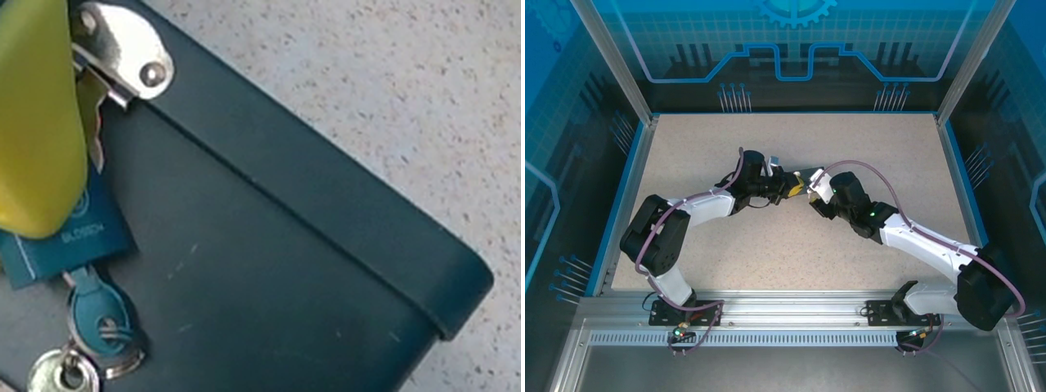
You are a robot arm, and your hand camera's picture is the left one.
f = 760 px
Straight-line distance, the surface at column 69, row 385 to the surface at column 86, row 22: 6.7 cm.
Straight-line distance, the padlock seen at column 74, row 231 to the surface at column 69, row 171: 1.1 cm.
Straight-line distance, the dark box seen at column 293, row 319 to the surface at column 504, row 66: 35.1 cm.
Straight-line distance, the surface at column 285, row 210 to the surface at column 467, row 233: 24.7 cm.
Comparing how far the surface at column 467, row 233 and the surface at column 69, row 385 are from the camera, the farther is the surface at column 467, row 233.
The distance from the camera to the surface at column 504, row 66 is 45.7 cm.
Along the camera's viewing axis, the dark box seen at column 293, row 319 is 14.3 cm out.
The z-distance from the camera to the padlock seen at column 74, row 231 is 12.6 cm.
